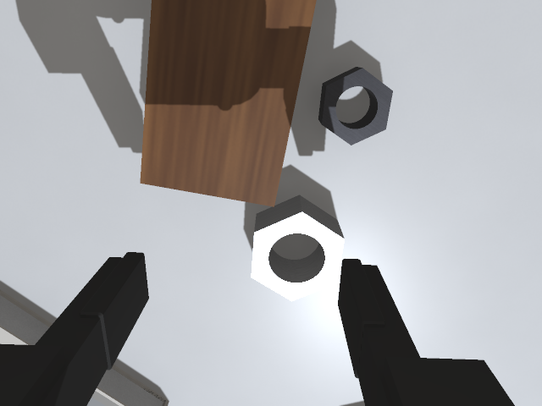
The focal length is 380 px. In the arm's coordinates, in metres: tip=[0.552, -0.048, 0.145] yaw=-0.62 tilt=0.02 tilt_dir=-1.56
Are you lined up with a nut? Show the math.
Nut: at (306, 268)
Where the gripper would land: (252, 215)
Offset right in the picture ≈ 0.026 m
Offset up in the picture ≈ -0.022 m
Picture right, in the arm's axes = (cos(yaw), sin(yaw)) = (cos(-0.62), sin(-0.62)) = (0.814, -0.581)
Picture up, in the arm's axes = (-sin(yaw), cos(yaw)) = (0.581, 0.814)
Move = offset right × picture right + offset up × picture up = 0.026 × (0.814, -0.581) + (-0.022) × (0.581, 0.814) = (0.008, -0.033) m
New position = tip + move = (0.552, -0.048) + (0.008, -0.033) = (0.560, -0.081) m
Distance to move = √(0.008² + (-0.033)²) = 0.034 m
Lined up (within 0.02 m)? 0.034 ≥ 0.02, so no
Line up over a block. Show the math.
Block: at (222, 95)
Where the gripper would land: (252, 215)
Offset right in the picture ≈ -0.007 m
Offset up in the picture ≈ 0.059 m
Picture right, in the arm's axes = (cos(yaw), sin(yaw)) = (cos(-0.62), sin(-0.62)) = (0.814, -0.581)
Picture up, in the arm's axes = (-sin(yaw), cos(yaw)) = (0.581, 0.814)
Move = offset right × picture right + offset up × picture up = -0.007 × (0.814, -0.581) + 0.059 × (0.581, 0.814) = (0.029, 0.052) m
New position = tip + move = (0.552, -0.048) + (0.029, 0.052) = (0.581, 0.004) m
Distance to move = √(0.029² + 0.052²) = 0.060 m
Lined up before moving (within 0.02 m)? 0.060 ≥ 0.02, so no
